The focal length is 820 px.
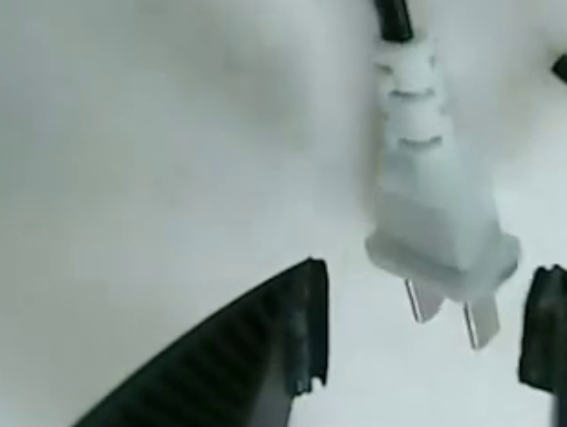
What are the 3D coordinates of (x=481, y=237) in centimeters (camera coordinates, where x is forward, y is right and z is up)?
(12.5, 3.1, -0.4)

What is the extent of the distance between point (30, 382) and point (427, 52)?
12.6 centimetres

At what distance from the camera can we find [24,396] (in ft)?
0.64

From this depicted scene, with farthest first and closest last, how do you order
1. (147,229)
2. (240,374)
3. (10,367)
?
(10,367) → (147,229) → (240,374)

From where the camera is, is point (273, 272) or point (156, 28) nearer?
point (156, 28)

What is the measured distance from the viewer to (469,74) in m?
0.11

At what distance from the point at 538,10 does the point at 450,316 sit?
0.214 feet

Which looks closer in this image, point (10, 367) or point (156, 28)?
point (156, 28)

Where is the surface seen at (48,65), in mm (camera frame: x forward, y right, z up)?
(127, -34, 22)

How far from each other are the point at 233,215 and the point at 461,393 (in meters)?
0.06

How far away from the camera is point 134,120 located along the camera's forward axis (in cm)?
13.2

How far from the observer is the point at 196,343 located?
0.366 feet

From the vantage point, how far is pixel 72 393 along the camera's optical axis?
192 mm

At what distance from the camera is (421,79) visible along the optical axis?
0.11 m

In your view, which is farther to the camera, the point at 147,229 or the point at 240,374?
the point at 147,229

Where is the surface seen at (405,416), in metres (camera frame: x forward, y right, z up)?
(0.177, 0.026, -0.044)

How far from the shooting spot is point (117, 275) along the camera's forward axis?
0.524ft

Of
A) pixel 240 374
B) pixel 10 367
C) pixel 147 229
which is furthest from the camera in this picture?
pixel 10 367

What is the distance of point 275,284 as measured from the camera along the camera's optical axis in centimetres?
12.4

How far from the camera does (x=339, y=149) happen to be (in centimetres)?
12.8

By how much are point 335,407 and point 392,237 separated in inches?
2.41
